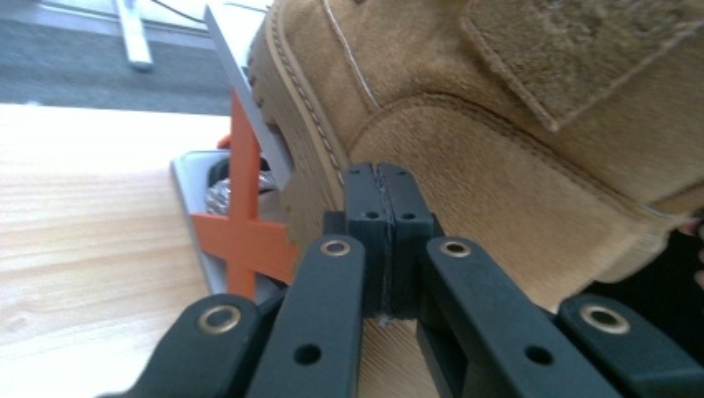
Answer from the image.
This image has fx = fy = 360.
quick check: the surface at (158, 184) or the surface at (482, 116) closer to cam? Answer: the surface at (482, 116)
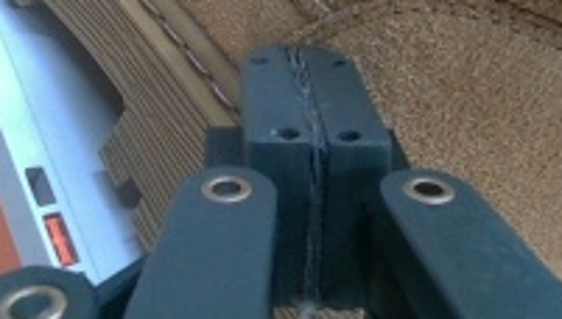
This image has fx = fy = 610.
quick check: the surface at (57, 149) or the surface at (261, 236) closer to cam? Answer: the surface at (261, 236)
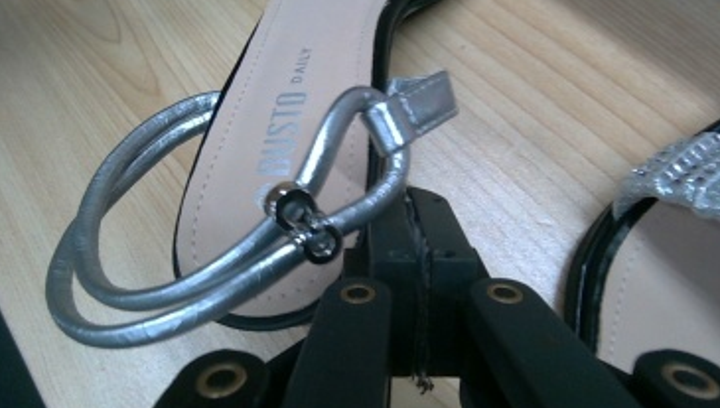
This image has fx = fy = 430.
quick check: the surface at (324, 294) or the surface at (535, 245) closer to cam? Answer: the surface at (324, 294)
